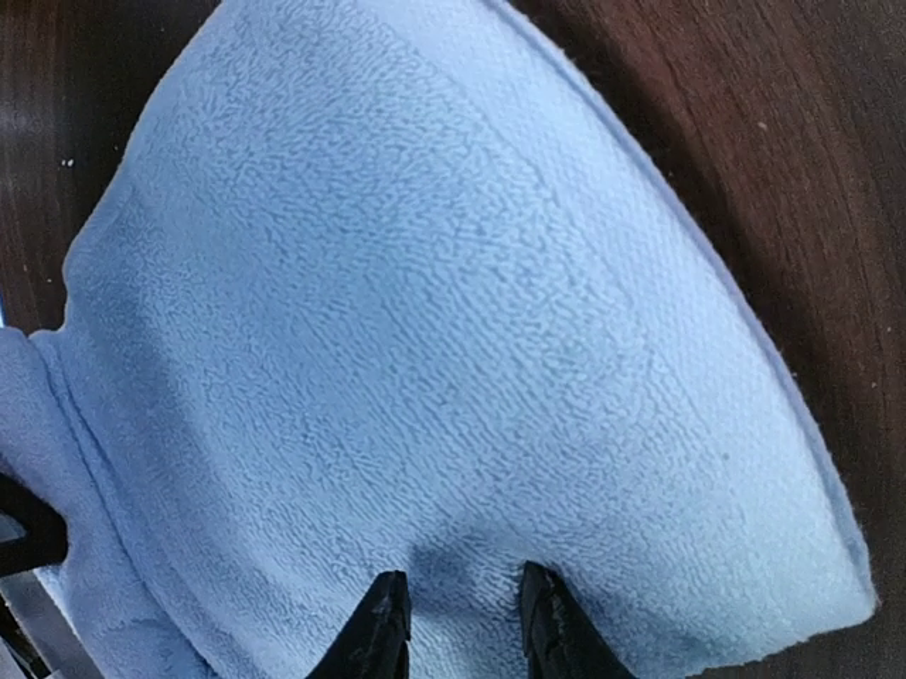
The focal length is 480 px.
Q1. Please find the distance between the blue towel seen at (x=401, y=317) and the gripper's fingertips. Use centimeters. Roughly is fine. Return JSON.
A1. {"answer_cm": 6}

